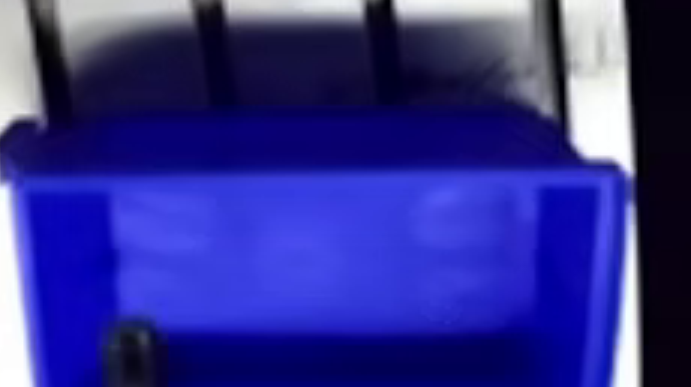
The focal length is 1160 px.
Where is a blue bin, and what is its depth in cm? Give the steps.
Position in the image: (365, 256)
Opposite edges: (31, 321), (617, 312)
Size in the image = √((617 - 31)² + (321 - 312)²) = 586 px
Actual size ≈ 16.9 cm
Depth = focal length · actual size / size in the image = 1160 · 16.9 / 586 = 33.5 cm
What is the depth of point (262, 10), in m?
0.330
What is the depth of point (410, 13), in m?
0.331
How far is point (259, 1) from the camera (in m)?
0.328
